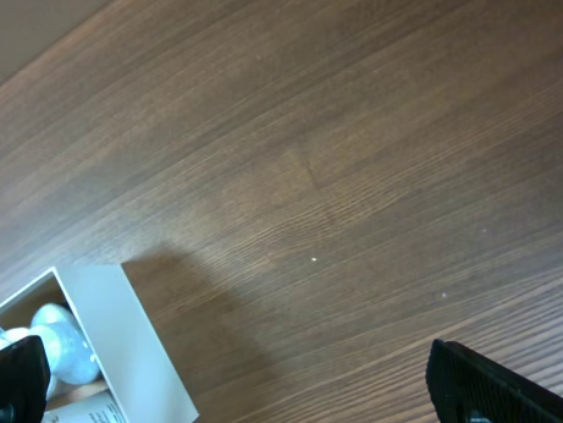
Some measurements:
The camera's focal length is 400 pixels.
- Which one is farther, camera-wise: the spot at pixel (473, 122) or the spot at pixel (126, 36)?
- The spot at pixel (126, 36) sits farther back.
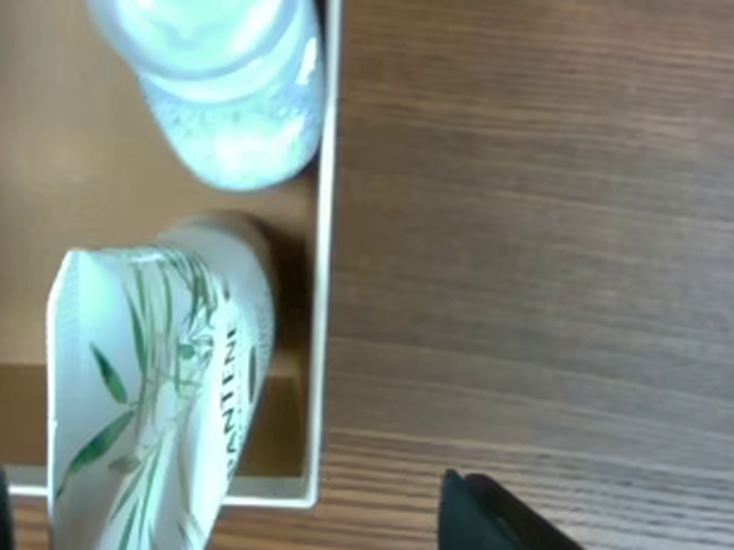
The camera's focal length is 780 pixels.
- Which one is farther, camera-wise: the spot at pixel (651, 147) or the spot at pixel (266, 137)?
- The spot at pixel (651, 147) sits farther back.
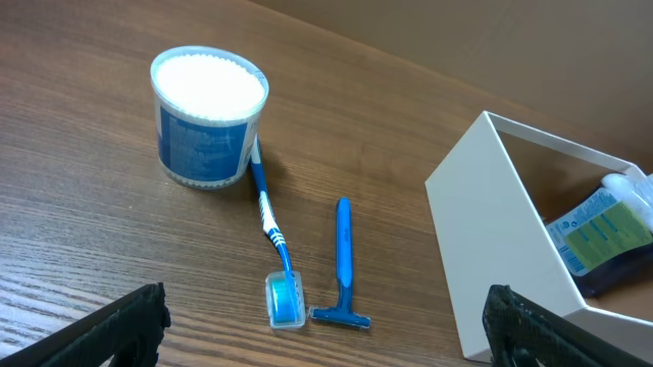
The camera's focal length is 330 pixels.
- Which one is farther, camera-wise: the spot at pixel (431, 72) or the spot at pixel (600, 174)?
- The spot at pixel (431, 72) sits farther back.
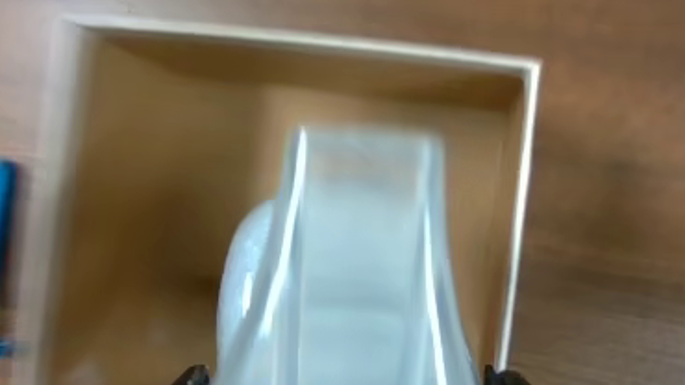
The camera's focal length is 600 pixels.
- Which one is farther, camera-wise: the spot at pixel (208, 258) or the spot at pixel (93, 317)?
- The spot at pixel (208, 258) sits farther back.
